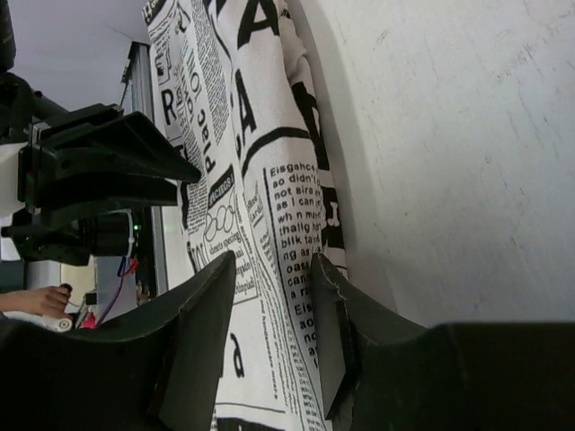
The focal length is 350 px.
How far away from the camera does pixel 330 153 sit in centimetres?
18.3

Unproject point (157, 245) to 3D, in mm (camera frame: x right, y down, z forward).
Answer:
(-166, 32, 449)

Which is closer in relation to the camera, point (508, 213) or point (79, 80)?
point (508, 213)

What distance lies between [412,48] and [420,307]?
4.13 inches

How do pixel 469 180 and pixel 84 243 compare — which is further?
pixel 84 243

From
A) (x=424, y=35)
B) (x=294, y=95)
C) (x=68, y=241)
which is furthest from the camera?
(x=68, y=241)

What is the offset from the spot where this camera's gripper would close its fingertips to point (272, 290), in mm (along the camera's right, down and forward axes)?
(-2, 20, 34)

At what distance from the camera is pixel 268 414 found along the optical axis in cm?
21.1

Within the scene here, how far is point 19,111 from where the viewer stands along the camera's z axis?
0.262 metres

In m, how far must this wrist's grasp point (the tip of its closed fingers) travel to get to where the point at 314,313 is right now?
0.029

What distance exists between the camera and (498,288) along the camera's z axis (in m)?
0.113

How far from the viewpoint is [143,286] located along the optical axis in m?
0.475

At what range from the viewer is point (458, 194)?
0.410ft

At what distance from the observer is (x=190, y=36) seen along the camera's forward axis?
0.309m

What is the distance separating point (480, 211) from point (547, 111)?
0.035 metres

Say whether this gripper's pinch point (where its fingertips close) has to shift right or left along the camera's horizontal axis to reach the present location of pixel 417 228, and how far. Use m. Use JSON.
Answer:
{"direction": "right", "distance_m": 0.058}

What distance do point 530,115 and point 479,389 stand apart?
10.7cm

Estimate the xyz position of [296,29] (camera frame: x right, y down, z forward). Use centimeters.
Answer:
(0.5, -11.6, 21.1)

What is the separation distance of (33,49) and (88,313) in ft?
2.008

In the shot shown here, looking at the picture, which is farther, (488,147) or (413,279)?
(413,279)

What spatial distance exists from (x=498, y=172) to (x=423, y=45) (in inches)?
2.41

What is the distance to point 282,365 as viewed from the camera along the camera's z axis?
19.6cm

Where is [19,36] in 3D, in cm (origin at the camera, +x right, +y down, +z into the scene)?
(-40.6, -27.9, 52.8)

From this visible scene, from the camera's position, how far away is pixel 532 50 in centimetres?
10.7

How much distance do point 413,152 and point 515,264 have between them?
56 millimetres

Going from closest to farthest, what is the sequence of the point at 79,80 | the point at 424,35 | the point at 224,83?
the point at 424,35, the point at 224,83, the point at 79,80

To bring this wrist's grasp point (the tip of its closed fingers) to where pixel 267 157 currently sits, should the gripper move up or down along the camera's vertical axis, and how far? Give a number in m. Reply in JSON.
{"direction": "up", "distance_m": 0.046}
